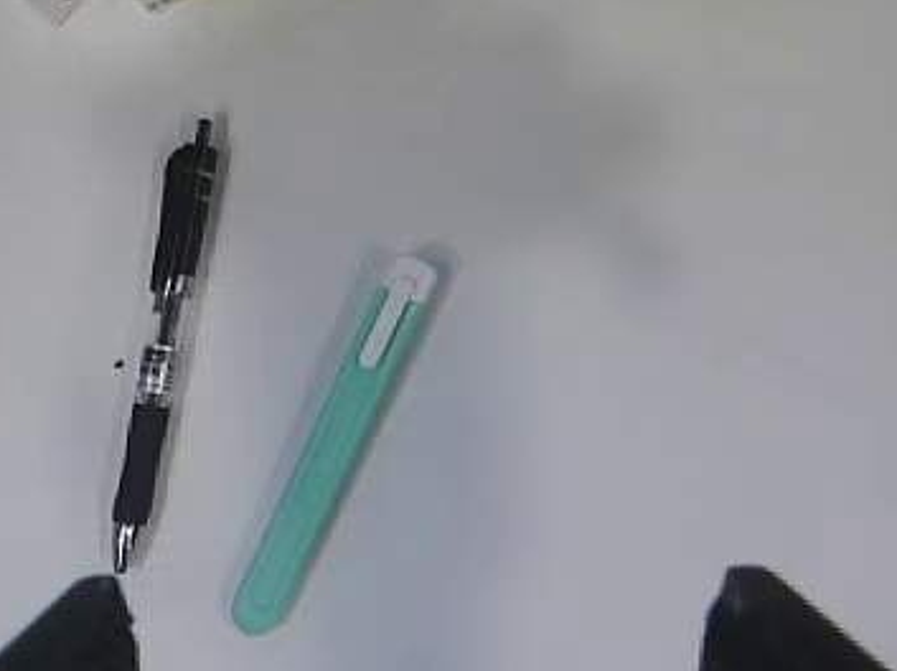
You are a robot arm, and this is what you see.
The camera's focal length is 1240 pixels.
- Verify: TCP axis passes within 1.5 inches of the mint-green pen at (392, 326). Yes or no?
- no
- Looking down the gripper's axis, how far ahead of the tips is the mint-green pen at (392, 326)?
- about 9.9 inches
